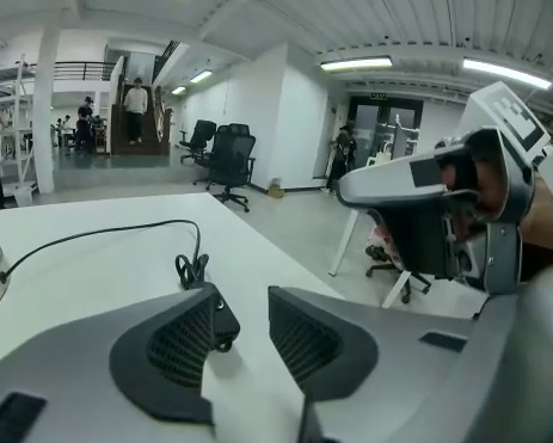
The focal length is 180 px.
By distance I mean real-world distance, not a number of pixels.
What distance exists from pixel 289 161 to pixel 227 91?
235.0 cm

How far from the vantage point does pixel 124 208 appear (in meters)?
0.29

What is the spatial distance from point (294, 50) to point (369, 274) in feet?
11.60

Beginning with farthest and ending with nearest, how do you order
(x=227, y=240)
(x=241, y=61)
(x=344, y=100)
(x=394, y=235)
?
(x=344, y=100) → (x=241, y=61) → (x=227, y=240) → (x=394, y=235)

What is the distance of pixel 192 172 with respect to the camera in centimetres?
330.6

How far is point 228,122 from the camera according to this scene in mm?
3672

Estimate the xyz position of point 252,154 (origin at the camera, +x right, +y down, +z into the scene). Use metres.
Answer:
(-0.439, -1.296, 3.318)

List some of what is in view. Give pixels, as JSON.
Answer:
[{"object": "switch", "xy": [215, 320]}]

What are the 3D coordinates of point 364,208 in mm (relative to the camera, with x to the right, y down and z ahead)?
(69, -9, 139)

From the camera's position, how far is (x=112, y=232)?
0.724 ft

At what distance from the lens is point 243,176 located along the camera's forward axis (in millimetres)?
2340

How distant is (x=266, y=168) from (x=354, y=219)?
2172 mm

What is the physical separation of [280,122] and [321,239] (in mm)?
2079

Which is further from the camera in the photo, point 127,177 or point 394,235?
point 127,177

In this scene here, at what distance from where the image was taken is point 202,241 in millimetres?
278

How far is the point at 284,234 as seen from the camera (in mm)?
2070

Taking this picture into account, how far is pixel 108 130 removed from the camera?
2.76 metres
